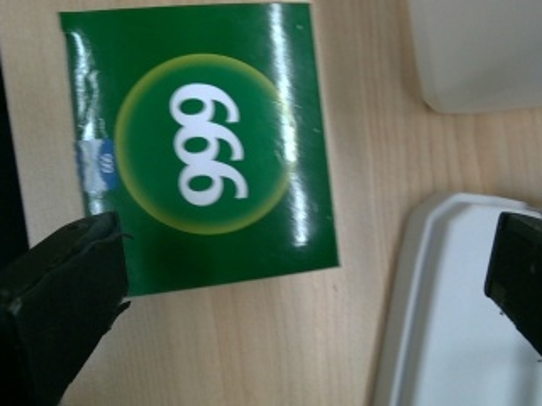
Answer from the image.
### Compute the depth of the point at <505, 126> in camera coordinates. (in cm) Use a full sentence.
The z-distance from the camera to the point at <505, 126> is 20.7 cm.

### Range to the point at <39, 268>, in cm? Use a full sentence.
The point at <39, 268> is at a depth of 6.4 cm.

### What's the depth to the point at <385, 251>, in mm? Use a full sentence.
In camera coordinates, the point at <385, 251> has a depth of 198 mm.

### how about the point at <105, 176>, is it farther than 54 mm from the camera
yes

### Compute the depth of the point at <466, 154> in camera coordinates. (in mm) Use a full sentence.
The camera is separated from the point at <466, 154> by 204 mm.

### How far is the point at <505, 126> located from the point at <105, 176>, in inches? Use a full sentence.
The vector from the point at <505, 126> to the point at <105, 176> has a length of 8.3 in.

